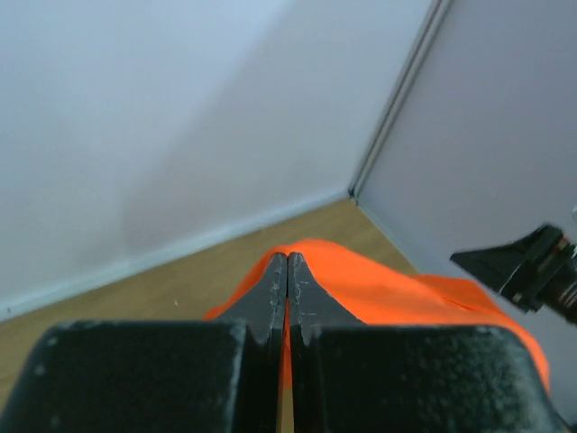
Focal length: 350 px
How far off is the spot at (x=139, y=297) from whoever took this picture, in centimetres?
67.4 cm
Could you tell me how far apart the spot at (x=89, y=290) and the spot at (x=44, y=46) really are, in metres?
0.449 m
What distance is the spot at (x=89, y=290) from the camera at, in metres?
0.661 m
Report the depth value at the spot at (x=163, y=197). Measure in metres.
0.625 m
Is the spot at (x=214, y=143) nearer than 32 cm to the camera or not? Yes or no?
no
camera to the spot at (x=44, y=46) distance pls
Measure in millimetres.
373 mm
